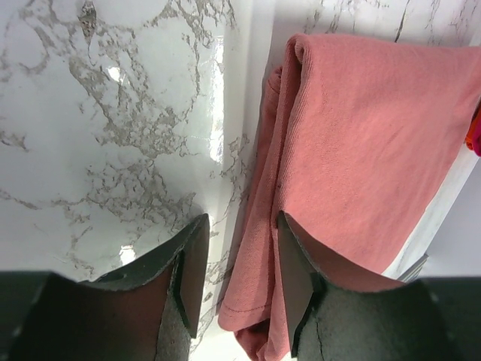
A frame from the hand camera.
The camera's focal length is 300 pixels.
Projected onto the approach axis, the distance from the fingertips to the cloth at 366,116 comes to 5 centimetres.
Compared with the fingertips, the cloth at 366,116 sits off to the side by 7 centimetres to the right.
